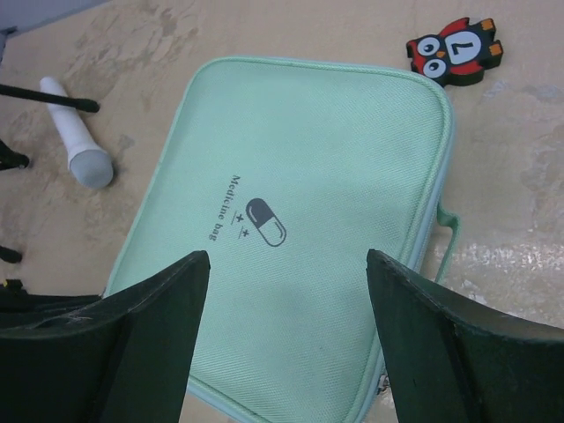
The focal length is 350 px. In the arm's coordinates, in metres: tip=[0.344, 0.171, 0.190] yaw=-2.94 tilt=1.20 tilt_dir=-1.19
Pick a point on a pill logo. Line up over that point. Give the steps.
Pill logo: pixel (261, 215)
Spot straight below the gripper: (339, 277)
Error right in the image ≈ -0.053 m
Error up in the image ≈ 0.046 m
Image right, in the arm's axes = (cos(yaw), sin(yaw)) = (cos(-2.94), sin(-2.94)) = (-0.980, -0.200)
Image up, in the arm's axes = (-sin(yaw), cos(yaw)) = (0.200, -0.980)
Move = error right × image right + error up × image up = -0.053 × (-0.980, -0.200) + 0.046 × (0.200, -0.980) = (0.061, -0.034) m
Target = tip + move = (0.344, 0.171) + (0.061, -0.034) = (0.405, 0.137) m
Distance to move = √(0.061² + (-0.034)²) = 0.070 m
Already lined up (within 0.02 m)? 0.070 ≥ 0.02, so no
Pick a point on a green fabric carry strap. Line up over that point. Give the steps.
Green fabric carry strap: pixel (447, 219)
Spot straight below the gripper: (339, 277)
Error right in the image ≈ 0.068 m
Error up in the image ≈ 0.051 m
Image right, in the arm's axes = (cos(yaw), sin(yaw)) = (cos(-2.94), sin(-2.94)) = (-0.980, -0.200)
Image up, in the arm's axes = (-sin(yaw), cos(yaw)) = (0.200, -0.980)
Move = error right × image right + error up × image up = 0.068 × (-0.980, -0.200) + 0.051 × (0.200, -0.980) = (-0.056, -0.064) m
Target = tip + move = (0.344, 0.171) + (-0.056, -0.064) = (0.288, 0.107) m
Distance to move = √((-0.056)² + (-0.064)²) = 0.085 m
Already lined up (within 0.02 m)? 0.085 ≥ 0.02, so no
